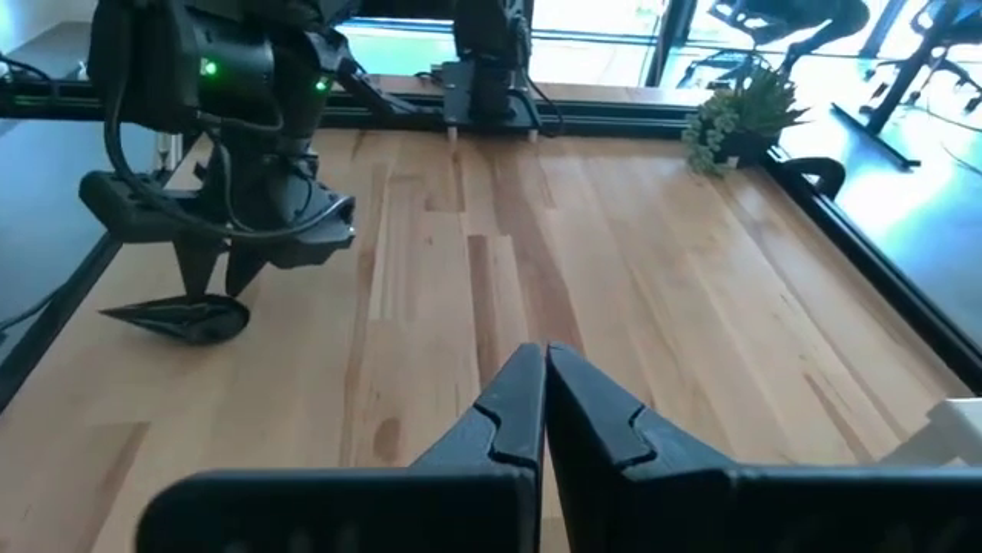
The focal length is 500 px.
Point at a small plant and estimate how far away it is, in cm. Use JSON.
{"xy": [752, 112], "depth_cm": 60.3}
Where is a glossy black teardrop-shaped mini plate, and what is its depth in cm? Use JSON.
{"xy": [203, 321], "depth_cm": 37.9}
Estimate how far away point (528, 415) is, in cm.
7.0
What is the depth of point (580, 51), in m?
3.21
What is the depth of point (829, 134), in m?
3.05
